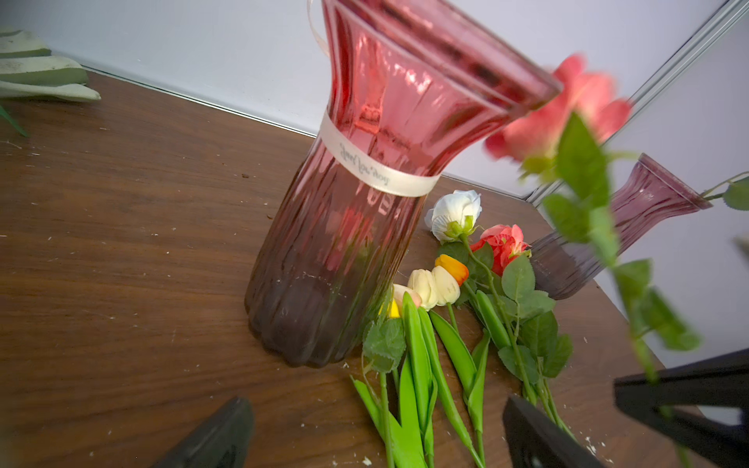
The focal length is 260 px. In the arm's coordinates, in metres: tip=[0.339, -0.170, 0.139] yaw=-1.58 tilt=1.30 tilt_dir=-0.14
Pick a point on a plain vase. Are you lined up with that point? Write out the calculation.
Plain vase: at (654, 197)
Spot straight below the gripper: (296, 464)
Error right in the image ~ 0.360 m
Error up in the image ~ 0.253 m
Image right, in the arm's axes = (cos(yaw), sin(yaw)) = (cos(-1.58), sin(-1.58)) = (-0.009, -1.000)
Image up, in the arm's axes = (-sin(yaw), cos(yaw)) = (1.000, -0.009)
Move = error right * image right + error up * image up = 0.360 * (-0.009, -1.000) + 0.253 * (1.000, -0.009) = (0.250, -0.362) m
Goal = tip + move = (0.339, -0.170) + (0.250, -0.362) = (0.589, -0.532) m
Length of the move = sqrt(0.250**2 + (-0.362)**2) = 0.440 m
Lined up (within 0.02 m)? 0.440 >= 0.02, so no
